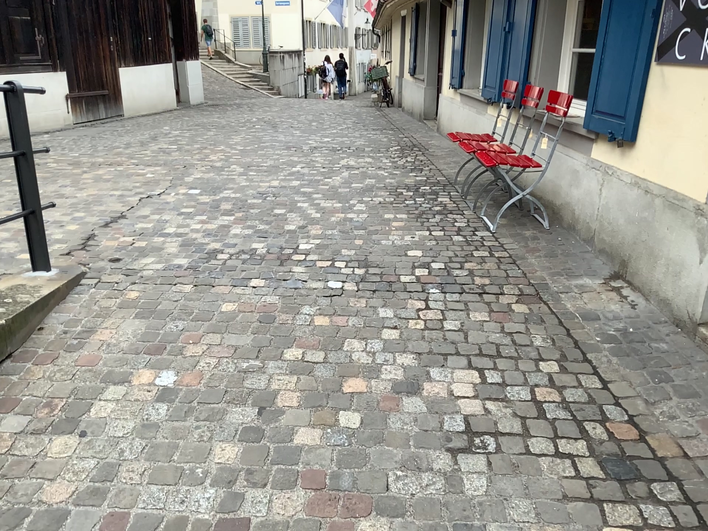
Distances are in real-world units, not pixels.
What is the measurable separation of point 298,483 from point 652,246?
211 centimetres

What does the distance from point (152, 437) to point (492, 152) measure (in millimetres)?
3009

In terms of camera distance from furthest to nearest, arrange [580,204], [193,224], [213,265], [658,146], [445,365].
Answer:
[193,224] → [580,204] → [213,265] → [658,146] → [445,365]

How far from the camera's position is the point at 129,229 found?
4109 mm

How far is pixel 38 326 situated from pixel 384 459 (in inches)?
70.9

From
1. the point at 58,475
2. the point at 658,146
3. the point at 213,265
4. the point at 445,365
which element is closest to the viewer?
the point at 58,475

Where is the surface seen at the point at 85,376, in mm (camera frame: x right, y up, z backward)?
(-1071, -450, -2398)

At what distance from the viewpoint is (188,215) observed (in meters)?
4.44

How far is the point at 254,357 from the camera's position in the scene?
2539 mm

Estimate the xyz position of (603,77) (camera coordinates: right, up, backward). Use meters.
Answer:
(1.47, 1.09, -3.39)

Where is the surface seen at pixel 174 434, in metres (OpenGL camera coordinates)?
(-0.61, -0.59, -2.07)

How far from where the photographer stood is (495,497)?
1815 mm

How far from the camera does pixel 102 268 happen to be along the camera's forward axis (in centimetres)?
343

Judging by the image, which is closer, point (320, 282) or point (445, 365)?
point (445, 365)

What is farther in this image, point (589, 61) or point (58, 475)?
point (589, 61)

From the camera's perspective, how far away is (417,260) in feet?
11.8

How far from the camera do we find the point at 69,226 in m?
4.09

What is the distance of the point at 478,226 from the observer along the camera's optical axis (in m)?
4.18

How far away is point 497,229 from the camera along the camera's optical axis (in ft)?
13.5

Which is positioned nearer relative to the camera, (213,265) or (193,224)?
(213,265)

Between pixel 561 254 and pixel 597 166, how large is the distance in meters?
0.57

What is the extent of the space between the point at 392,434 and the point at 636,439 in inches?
33.7

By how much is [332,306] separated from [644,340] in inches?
57.9
